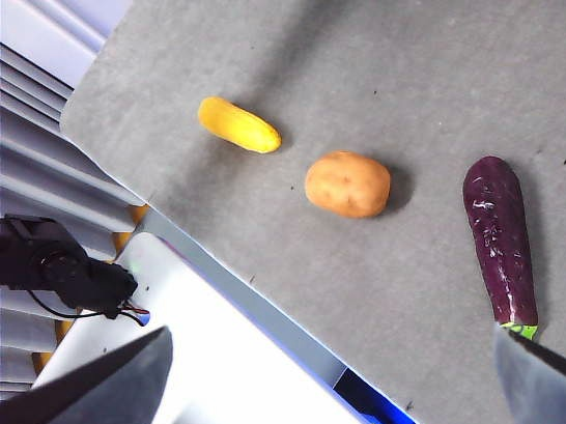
How far are the pincers' tips from the potato located at x=346, y=184? Answer in cm. A rough figure will do. Number only.
31
How far are the pincers' tips from the eggplant located at x=491, y=187? Answer in cm. A rough figure will do. Number only.
29
